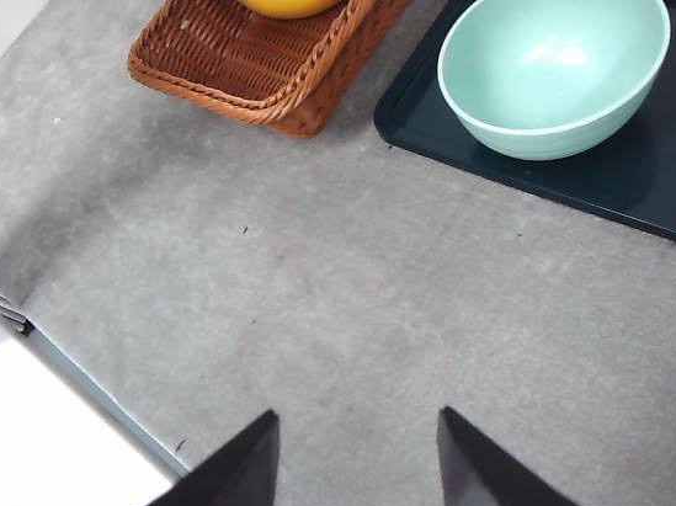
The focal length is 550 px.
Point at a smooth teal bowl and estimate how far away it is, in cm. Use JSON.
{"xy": [544, 76], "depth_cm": 36.2}
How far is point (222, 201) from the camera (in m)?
0.435
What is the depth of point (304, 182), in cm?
41.1
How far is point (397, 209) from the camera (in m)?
0.371
